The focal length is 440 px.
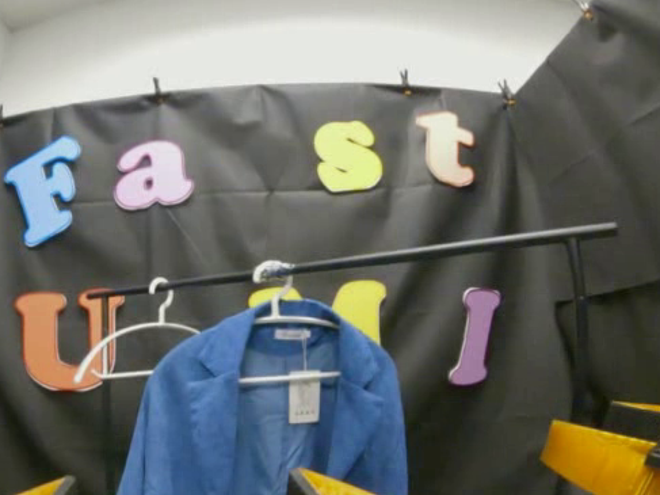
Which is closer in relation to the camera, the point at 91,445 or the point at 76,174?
the point at 91,445

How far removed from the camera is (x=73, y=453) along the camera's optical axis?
2.727 ft

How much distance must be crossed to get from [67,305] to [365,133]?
3.129 ft

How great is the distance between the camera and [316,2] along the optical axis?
5.804 feet

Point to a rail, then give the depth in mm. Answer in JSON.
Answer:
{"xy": [357, 259], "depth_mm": 567}

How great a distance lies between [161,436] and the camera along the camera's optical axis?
1.581 ft

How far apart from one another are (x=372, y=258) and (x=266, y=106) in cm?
81.0

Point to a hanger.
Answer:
[278, 318]

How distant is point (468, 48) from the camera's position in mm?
1536

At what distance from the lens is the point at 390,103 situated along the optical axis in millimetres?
1217

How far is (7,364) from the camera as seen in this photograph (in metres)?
0.841

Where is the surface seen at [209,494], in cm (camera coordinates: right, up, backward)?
(-14.2, -38.9, -49.6)

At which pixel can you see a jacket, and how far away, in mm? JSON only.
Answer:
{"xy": [248, 459], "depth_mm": 553}

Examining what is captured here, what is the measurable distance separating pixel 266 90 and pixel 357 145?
12.85 inches

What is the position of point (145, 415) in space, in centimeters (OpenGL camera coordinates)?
(-23.6, -25.8, -50.1)

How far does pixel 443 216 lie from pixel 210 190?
613mm

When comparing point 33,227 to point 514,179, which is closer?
point 33,227

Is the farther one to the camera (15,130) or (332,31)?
(332,31)

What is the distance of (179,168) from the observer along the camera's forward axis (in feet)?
3.574

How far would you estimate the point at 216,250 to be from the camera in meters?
1.029
